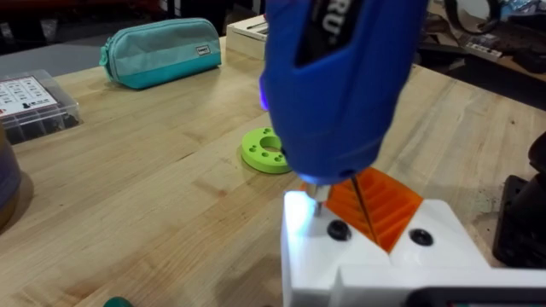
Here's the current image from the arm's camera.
Depth of the white holder near (374, 255) from the viewer, in meters? Number only.
Answer:
0.09
Depth of the spot at pixel (196, 256) from the viewer, in meters? Number only.
Answer:
0.31
Depth of the spot at pixel (340, 184) from the viewer, in meters? Number only.
Answer:
0.12
Depth of the spot at pixel (43, 251) from the viewer, in meters? Number only.
Answer:
0.29
Depth of the spot at pixel (138, 191) from the viewer, in meters? Number only.
Answer:
0.37
Depth of the spot at pixel (238, 237) from the viewer, in meters? Number only.
Answer:
0.34
Does the gap between the lens and the spot at pixel (483, 70) exceed 3 metres?
Answer:
Nope.
For this image, determine the depth of the spot at pixel (126, 104). Give it in meters. Number only.
Answer:
0.51
